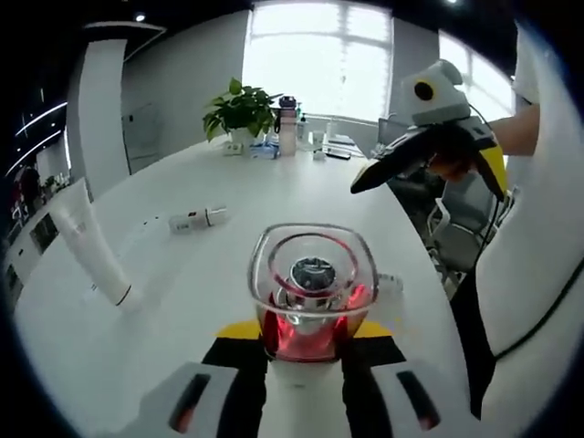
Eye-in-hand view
In camera coordinates, pixel <418, 356> has a depth of 15.8 cm.
A string stretched from pixel <188, 146> to the red-collared bottle at pixel <310, 292> would measure 285.8 cm.
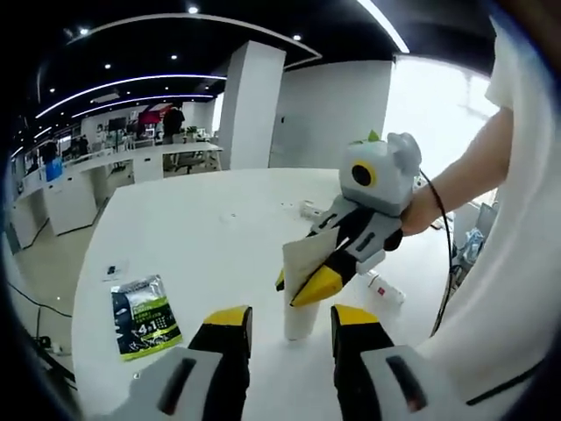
In camera coordinates, pixel <428, 117> has a depth of 154.6 cm.
A string stretched from the small white bottle at pixel <384, 288> to pixel <215, 113> would measure 673.8 cm.
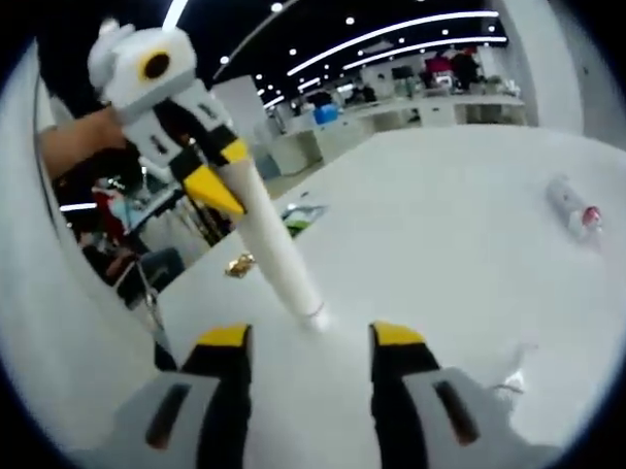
In camera coordinates, the gold wrapper at pixel <237, 264> has a depth of 40.4 cm.
A string stretched from pixel <328, 57> to the gold wrapper at pixel <237, 264> would measure 599.6 cm.
